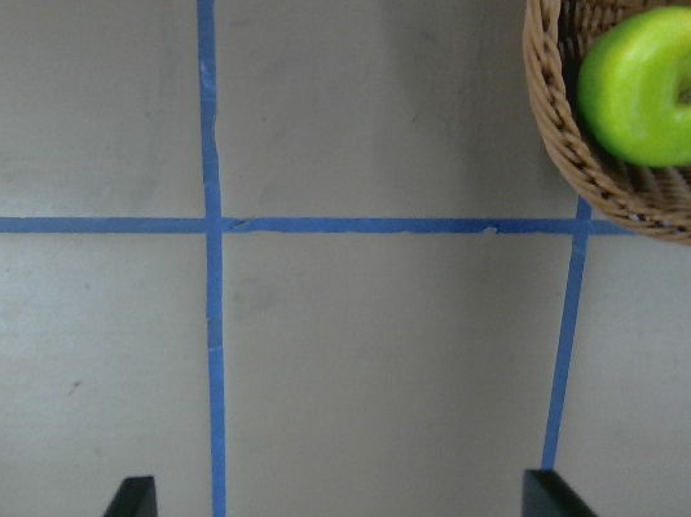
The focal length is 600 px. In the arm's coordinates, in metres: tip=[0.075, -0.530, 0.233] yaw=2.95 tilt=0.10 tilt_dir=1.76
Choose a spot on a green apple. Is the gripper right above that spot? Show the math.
Green apple: pixel (641, 75)
Where the gripper would land: (297, 286)
Offset right in the picture ≈ 0.168 m
Offset up in the picture ≈ 0.121 m
Picture right, in the arm's axes = (cos(yaw), sin(yaw)) = (cos(2.95), sin(2.95)) = (-0.982, 0.190)
Picture up, in the arm's axes = (-sin(yaw), cos(yaw)) = (-0.190, -0.982)
Move = offset right × picture right + offset up × picture up = 0.168 × (-0.982, 0.190) + 0.121 × (-0.190, -0.982) = (-0.188, -0.087) m
Target = tip + move = (0.075, -0.530) + (-0.188, -0.087) = (-0.113, -0.617) m
Length of the move = √((-0.188)² + (-0.087)²) = 0.207 m
Lined up (within 0.02 m)? 0.207 ≥ 0.02, so no
